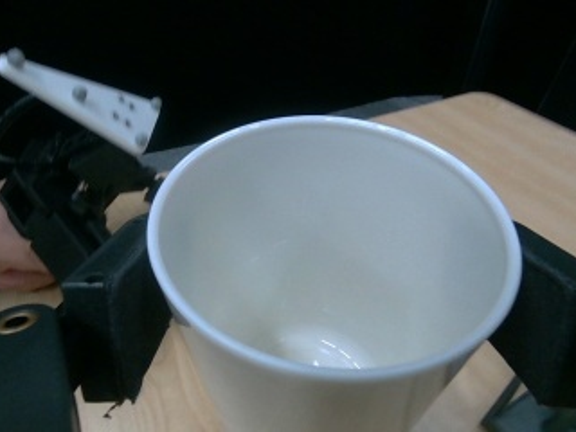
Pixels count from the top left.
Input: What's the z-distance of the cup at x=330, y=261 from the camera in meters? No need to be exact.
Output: roughly 0.12 meters
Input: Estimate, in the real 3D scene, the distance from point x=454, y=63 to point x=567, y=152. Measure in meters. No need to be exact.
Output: roughly 1.03 meters
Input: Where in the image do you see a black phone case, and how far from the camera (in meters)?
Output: not in view
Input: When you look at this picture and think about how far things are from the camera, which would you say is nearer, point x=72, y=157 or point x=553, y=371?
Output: point x=553, y=371
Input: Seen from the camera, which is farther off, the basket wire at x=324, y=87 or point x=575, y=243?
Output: not visible
